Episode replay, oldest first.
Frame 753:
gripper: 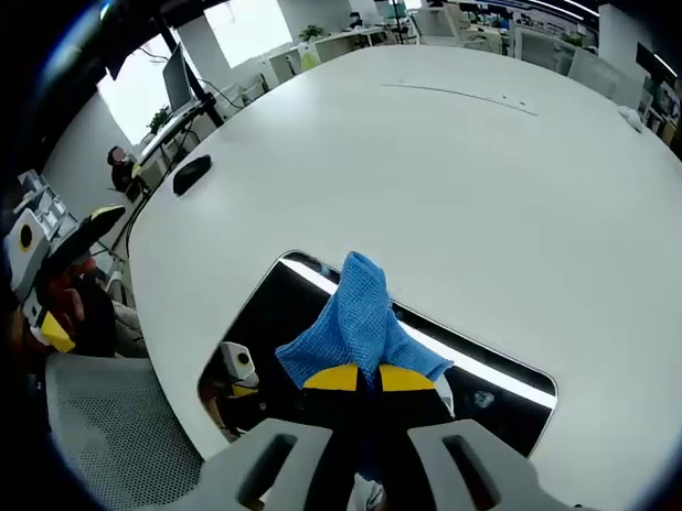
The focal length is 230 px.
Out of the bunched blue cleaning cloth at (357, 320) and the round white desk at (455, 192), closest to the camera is the bunched blue cleaning cloth.
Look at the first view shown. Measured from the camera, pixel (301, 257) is 181 millimetres away.
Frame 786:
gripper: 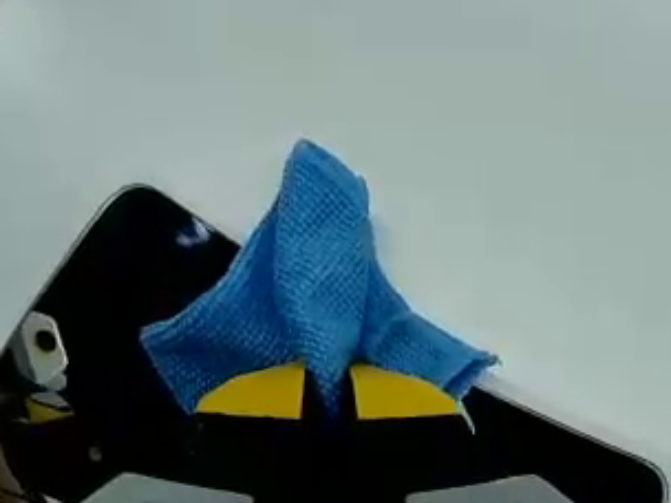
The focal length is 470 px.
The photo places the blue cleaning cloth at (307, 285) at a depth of 107 millimetres.
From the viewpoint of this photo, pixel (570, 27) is 176 millimetres away.
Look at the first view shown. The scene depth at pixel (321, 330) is 115 millimetres.
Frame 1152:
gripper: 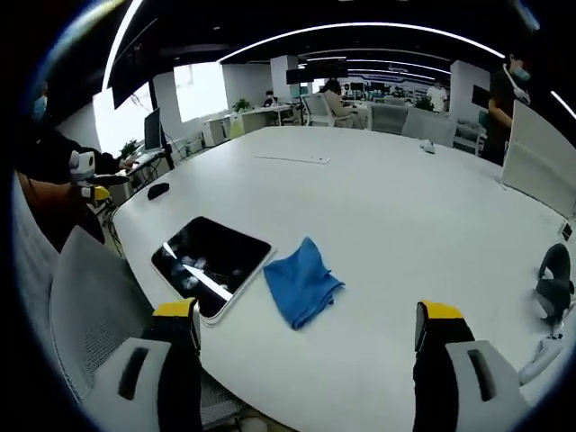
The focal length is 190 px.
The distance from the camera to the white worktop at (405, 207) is 365 millimetres.
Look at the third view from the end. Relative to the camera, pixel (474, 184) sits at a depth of 175 millimetres.
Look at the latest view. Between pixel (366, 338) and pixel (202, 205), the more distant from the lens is pixel (202, 205).
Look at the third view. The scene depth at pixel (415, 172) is 508 millimetres.
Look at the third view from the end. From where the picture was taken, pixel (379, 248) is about 169 millimetres away.
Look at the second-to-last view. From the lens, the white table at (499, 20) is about 182 millimetres away.
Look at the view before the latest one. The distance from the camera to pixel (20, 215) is 180 millimetres.
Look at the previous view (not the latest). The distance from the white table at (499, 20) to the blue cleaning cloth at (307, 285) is 156 millimetres.
